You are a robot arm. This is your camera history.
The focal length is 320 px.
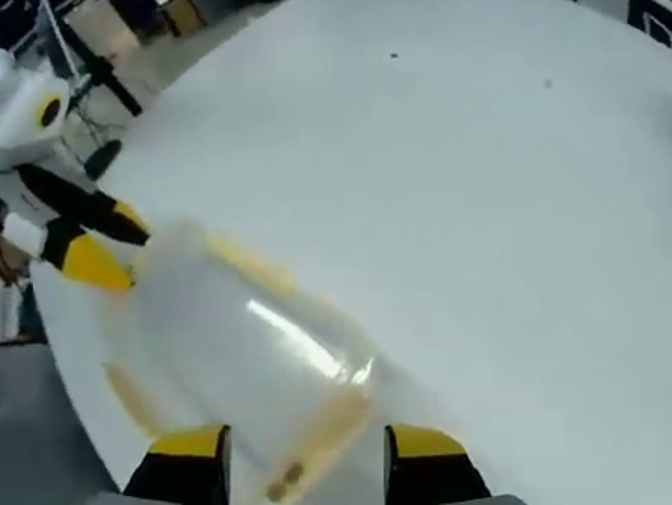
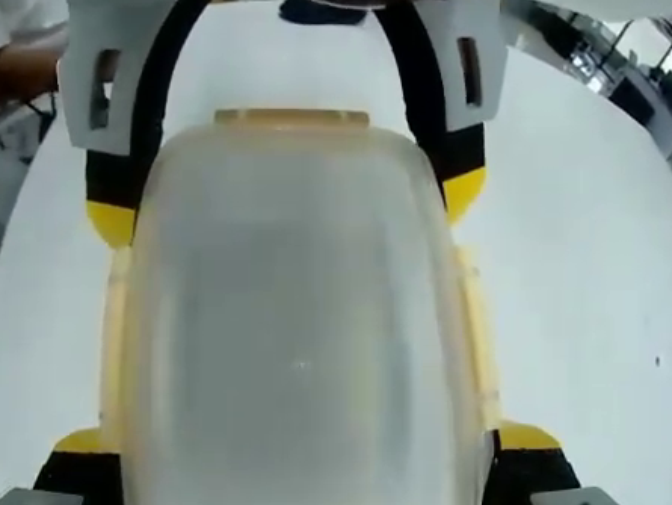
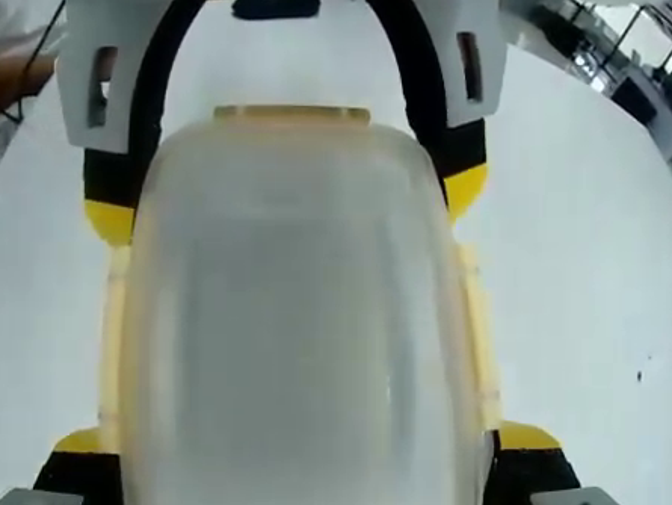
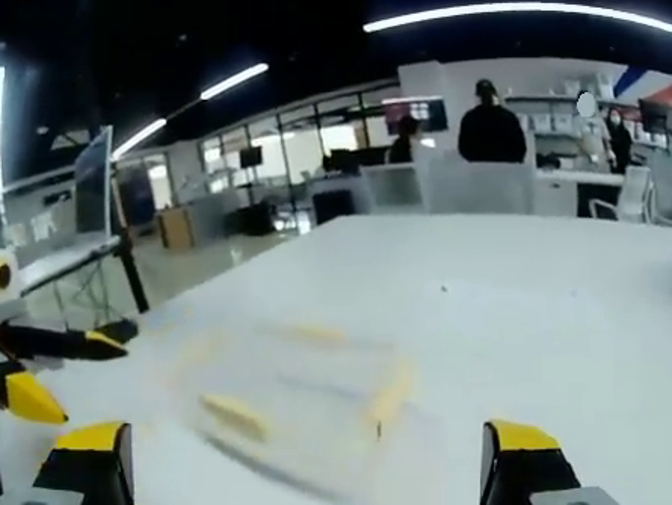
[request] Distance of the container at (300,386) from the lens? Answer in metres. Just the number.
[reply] 0.302
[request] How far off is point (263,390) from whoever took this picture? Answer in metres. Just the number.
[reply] 0.300
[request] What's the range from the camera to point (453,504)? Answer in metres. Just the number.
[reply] 0.152
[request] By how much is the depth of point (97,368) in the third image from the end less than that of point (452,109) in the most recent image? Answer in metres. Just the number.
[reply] 4.214
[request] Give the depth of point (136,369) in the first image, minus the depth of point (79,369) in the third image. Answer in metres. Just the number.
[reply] 0.119
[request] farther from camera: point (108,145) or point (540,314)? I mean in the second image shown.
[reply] point (540,314)
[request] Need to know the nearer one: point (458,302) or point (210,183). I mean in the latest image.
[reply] point (458,302)
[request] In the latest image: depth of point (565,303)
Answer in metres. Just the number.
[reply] 0.368
